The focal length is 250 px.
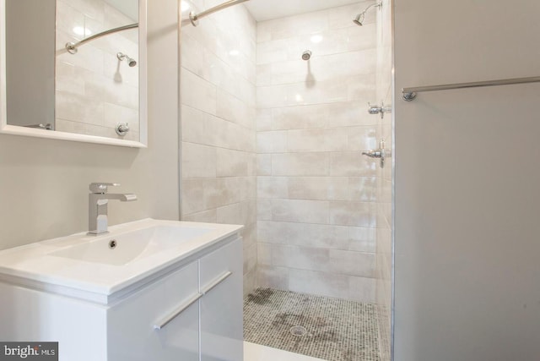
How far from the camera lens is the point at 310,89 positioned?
235cm

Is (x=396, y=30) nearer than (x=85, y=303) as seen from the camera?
No

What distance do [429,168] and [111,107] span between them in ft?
4.57

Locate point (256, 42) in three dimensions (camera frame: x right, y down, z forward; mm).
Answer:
(-139, -1376, 2504)

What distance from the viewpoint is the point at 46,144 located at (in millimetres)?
866

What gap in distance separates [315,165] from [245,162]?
66 centimetres

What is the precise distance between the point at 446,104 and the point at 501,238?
1.87 feet

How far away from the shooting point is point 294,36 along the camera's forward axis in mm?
2383

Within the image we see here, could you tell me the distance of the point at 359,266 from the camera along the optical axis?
7.35ft

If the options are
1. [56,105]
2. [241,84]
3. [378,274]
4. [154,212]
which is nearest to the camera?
[56,105]

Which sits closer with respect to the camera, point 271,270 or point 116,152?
point 116,152

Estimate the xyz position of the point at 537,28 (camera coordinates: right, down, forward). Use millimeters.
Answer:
(989, -562, 927)

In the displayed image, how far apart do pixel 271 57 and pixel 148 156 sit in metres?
1.72

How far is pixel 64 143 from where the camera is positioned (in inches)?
36.2

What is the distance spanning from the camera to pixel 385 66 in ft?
4.65

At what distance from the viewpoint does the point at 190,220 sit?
157cm

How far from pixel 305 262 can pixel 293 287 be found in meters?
0.29

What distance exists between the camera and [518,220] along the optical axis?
0.96 m

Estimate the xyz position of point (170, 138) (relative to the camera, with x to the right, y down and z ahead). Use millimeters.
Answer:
(-575, -242, 1438)

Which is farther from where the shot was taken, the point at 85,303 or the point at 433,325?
the point at 433,325

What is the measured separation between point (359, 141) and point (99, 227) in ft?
6.51

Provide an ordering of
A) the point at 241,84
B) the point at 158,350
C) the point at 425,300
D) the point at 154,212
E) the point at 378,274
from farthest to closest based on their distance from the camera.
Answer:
the point at 241,84
the point at 378,274
the point at 154,212
the point at 425,300
the point at 158,350

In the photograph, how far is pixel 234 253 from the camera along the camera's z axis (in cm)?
108
